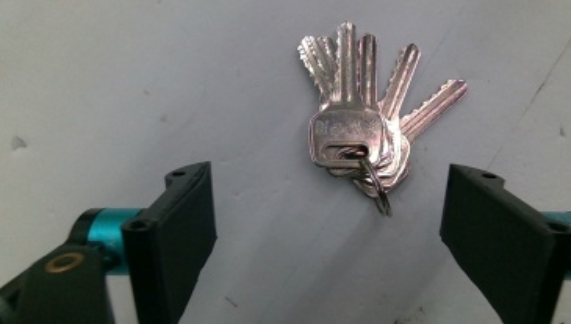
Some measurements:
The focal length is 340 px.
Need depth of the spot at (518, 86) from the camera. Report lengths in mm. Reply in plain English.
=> About 115 millimeters from the camera.
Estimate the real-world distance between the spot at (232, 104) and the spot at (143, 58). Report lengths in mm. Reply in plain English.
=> It's about 40 millimeters.
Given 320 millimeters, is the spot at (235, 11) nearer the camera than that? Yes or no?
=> yes
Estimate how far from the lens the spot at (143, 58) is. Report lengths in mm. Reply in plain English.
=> Roughly 132 millimeters from the viewpoint.
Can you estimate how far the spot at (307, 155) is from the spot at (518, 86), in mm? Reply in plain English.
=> Looks like 77 millimeters.
